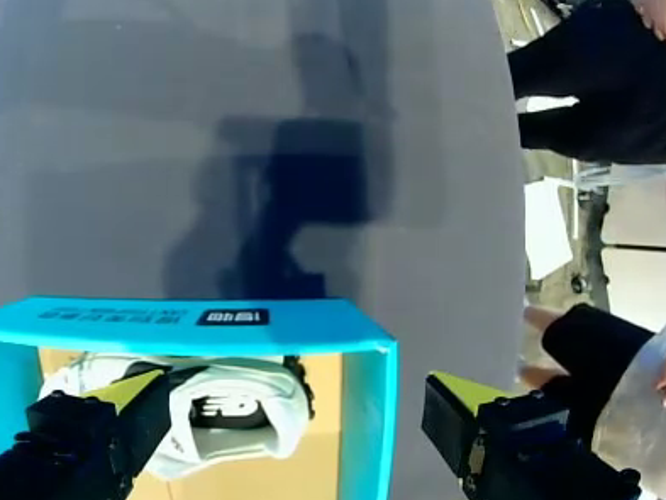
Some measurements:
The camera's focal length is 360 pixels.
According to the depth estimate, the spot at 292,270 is 35.4 centimeters from the camera.
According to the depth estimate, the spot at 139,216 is 32.3 centimeters from the camera.
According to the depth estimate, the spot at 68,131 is 30.1 centimeters from the camera.
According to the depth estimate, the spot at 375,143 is 36.4 centimeters from the camera.
